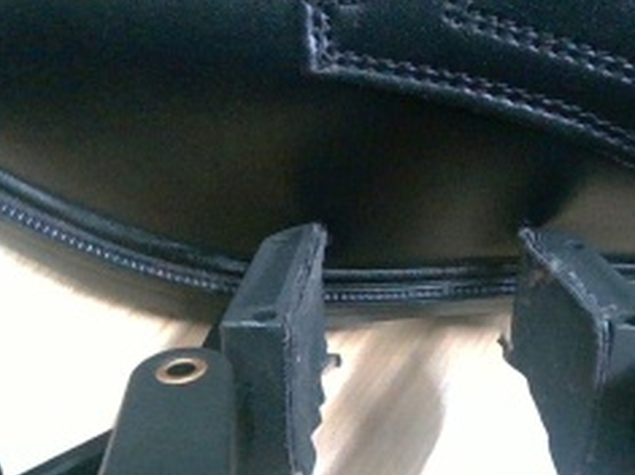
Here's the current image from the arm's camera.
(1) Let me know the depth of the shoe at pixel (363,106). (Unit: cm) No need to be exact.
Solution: Its depth is about 11 cm.
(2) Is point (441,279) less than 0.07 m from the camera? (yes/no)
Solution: No.
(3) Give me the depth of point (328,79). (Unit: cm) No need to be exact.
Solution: Depth: 11 cm.
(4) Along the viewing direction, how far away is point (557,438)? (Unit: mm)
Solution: Roughly 84 mm from the viewpoint.
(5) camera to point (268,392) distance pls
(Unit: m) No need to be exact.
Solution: 0.08 m, roughly.
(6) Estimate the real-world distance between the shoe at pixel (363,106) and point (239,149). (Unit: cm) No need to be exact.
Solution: approx 3 cm
